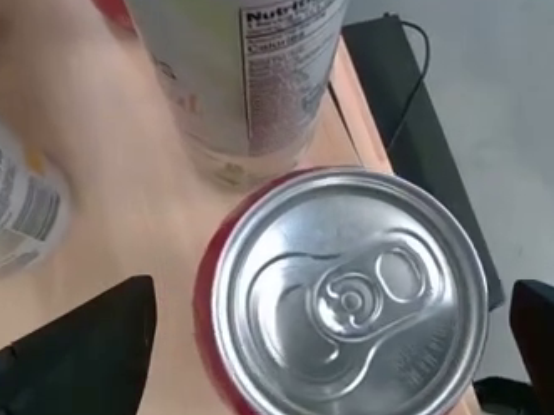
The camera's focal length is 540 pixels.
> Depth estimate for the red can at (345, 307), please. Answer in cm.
10.6
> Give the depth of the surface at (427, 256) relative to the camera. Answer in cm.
10.8
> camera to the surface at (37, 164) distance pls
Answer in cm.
20.4
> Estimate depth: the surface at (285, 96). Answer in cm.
14.9
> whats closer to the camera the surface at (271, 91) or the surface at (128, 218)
surface at (271, 91)
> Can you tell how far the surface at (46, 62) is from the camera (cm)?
24.6
